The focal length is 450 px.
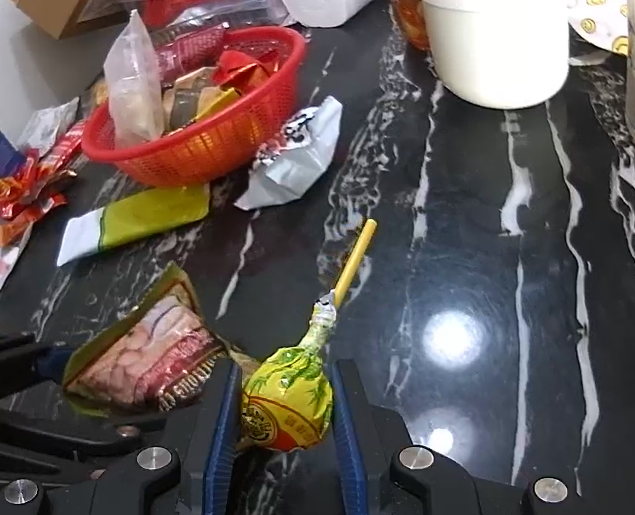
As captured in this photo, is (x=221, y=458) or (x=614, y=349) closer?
(x=221, y=458)

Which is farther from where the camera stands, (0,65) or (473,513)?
(0,65)

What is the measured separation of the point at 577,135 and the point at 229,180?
0.233m

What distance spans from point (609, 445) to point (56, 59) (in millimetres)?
740

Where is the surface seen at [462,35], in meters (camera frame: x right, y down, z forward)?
(0.087, -0.129, 0.231)

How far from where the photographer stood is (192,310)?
179mm

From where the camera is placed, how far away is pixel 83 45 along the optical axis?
1.920 ft

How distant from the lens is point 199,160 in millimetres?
263

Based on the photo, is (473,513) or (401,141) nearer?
(473,513)

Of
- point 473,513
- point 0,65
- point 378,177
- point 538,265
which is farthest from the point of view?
point 0,65

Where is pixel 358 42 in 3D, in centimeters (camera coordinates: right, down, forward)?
(4.1, -20.1, 38.4)

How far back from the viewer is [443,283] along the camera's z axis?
20.4 cm

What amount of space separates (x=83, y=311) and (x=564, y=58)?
1.155ft

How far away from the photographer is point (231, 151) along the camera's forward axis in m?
0.269

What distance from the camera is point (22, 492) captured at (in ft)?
0.195

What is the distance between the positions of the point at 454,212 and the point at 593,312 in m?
0.090

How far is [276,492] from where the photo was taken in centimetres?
16.4

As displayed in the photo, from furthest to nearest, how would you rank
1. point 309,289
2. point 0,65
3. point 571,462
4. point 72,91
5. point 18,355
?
point 72,91, point 0,65, point 309,289, point 18,355, point 571,462

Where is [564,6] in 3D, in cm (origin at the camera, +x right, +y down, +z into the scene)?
(14.9, -14.6, 20.5)

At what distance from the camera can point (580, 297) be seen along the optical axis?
6.93 inches

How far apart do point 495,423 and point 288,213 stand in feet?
0.545

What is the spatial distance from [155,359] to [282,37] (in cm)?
26.0

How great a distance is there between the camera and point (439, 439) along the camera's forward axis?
0.160 metres
